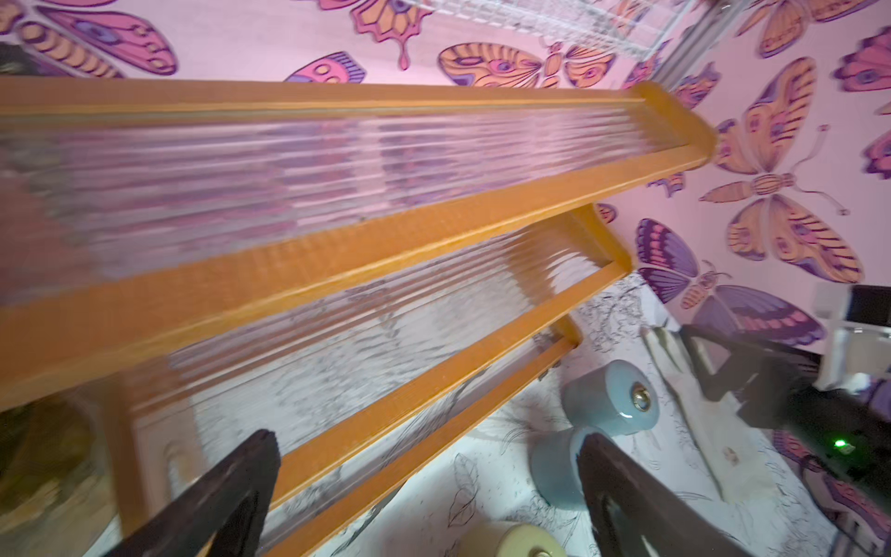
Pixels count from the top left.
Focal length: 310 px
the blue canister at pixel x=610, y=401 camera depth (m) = 0.374
